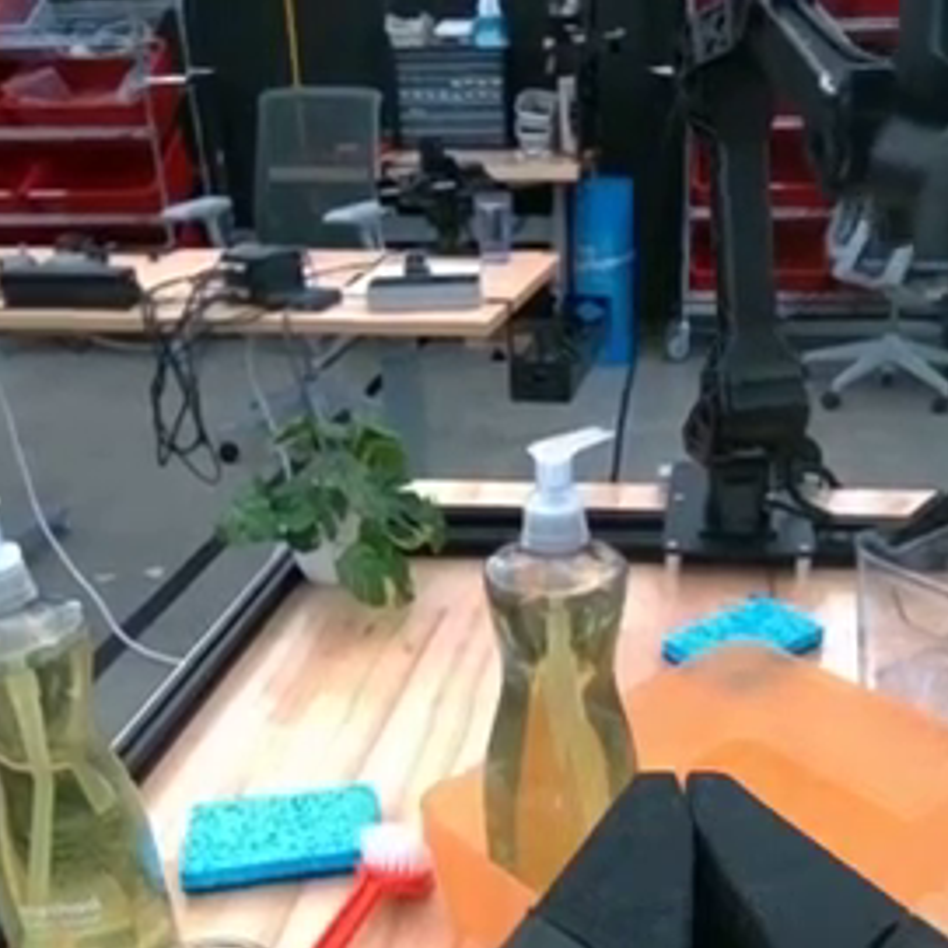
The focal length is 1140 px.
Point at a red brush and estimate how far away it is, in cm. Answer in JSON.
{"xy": [393, 855], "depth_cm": 57.7}
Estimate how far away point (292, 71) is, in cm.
430.9
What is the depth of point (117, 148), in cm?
446.6
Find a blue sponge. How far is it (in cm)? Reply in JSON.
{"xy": [271, 837], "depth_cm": 61.8}
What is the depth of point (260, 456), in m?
3.586
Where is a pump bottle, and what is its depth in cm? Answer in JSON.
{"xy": [75, 872], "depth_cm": 48.4}
